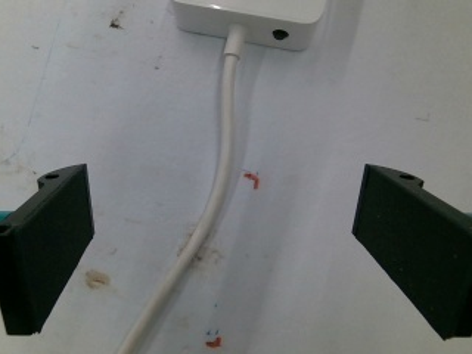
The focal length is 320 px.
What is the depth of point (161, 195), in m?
0.195
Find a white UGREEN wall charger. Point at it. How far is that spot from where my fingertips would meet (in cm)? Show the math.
Where the fingertips would meet: at (222, 198), depth ≈ 11.4 cm
White UGREEN wall charger: at (280, 21), depth ≈ 16.7 cm
Ahead = object depth − fingertip depth = 16.7 − 11.4 = 5.3 cm
Right of the fingertips ≈ 3.6 cm
Down from the fingertips ≈ -8.9 cm
Total distance = √(ahead² + right² + down²) = √(5.3² + 3.6² + (-8.9)²) = 11.0 cm
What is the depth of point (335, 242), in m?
0.179
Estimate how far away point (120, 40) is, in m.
0.209
